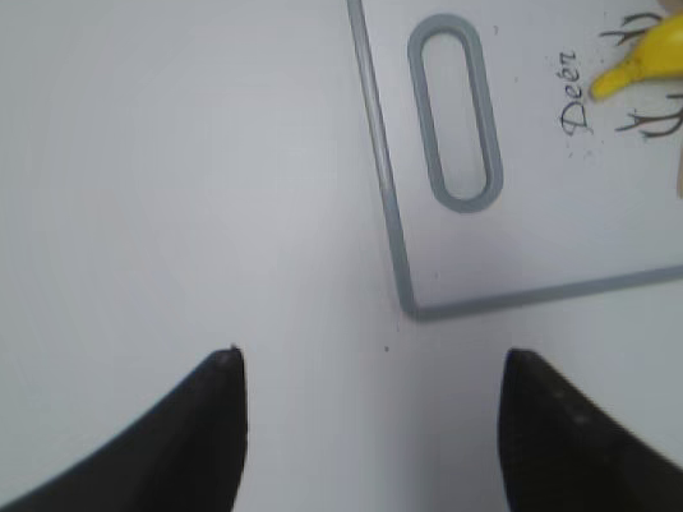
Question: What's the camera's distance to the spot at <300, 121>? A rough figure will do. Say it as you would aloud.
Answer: Fourteen inches

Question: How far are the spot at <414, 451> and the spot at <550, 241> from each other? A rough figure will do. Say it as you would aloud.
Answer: Five inches

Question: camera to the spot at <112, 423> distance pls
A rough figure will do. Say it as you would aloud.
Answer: Fourteen inches

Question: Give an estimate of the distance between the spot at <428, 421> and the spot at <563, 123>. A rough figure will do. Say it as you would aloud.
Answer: Seven inches

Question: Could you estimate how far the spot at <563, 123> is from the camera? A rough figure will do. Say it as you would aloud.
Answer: Thirteen inches

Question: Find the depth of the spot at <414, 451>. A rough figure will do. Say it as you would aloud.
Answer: Fourteen inches

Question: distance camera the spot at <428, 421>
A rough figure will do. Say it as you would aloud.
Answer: Fourteen inches

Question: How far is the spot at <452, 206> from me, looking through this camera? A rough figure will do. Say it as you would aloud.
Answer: Thirteen inches

